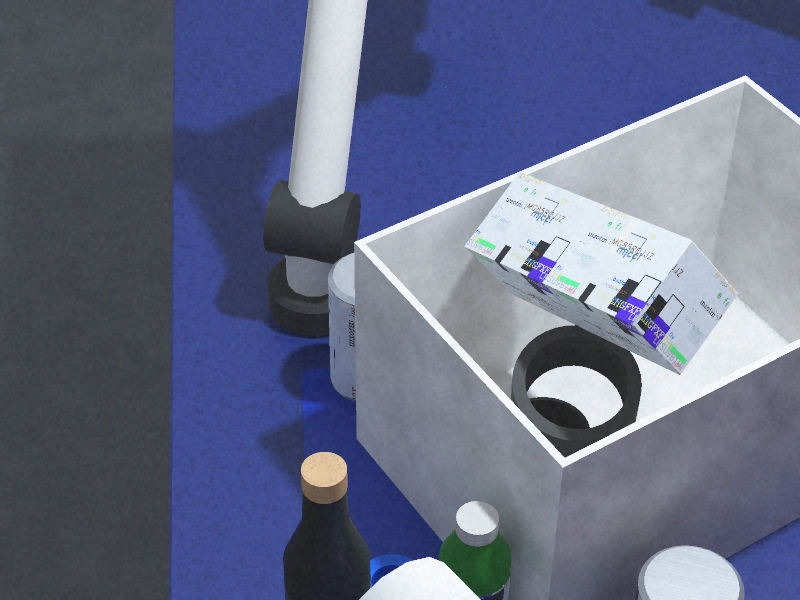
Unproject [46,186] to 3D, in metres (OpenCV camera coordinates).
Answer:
(-0.553, -0.178, 2.871)

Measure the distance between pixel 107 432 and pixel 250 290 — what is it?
92.2 cm

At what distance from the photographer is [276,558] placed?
1428 mm

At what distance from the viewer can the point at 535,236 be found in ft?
4.430

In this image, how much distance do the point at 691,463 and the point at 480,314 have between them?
0.261m

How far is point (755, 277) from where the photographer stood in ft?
5.252

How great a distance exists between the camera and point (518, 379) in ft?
4.437

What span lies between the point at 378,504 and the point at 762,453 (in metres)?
0.310

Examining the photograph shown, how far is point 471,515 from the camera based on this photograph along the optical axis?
1280 millimetres

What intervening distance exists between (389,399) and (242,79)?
55.6cm

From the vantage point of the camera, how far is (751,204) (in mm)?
1564

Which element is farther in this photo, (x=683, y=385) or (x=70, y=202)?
(x=70, y=202)

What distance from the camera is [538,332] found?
1.560 m

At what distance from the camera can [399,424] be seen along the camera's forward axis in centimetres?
142.4

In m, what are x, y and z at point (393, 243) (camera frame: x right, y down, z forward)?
(-0.005, -0.043, 1.380)

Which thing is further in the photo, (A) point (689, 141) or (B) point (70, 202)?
(B) point (70, 202)

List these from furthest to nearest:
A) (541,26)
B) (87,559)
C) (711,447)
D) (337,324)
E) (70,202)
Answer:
(70,202), (87,559), (541,26), (337,324), (711,447)
